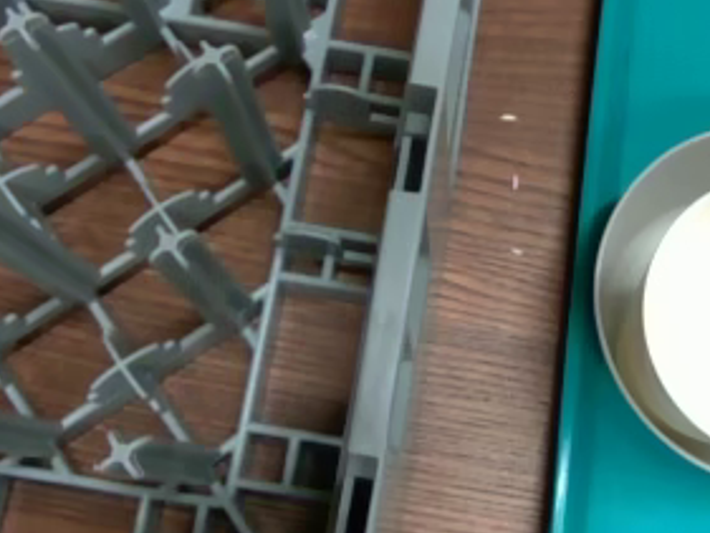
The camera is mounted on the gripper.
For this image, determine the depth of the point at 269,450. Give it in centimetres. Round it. About 28 centimetres.
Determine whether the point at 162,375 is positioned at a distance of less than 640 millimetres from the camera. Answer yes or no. Yes.
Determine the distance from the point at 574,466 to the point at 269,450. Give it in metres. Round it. About 0.11 metres.
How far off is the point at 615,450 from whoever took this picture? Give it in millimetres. About 283 millimetres.
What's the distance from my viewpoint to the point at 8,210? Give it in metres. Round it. About 0.23 metres.
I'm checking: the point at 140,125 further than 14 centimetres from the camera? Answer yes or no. Yes.
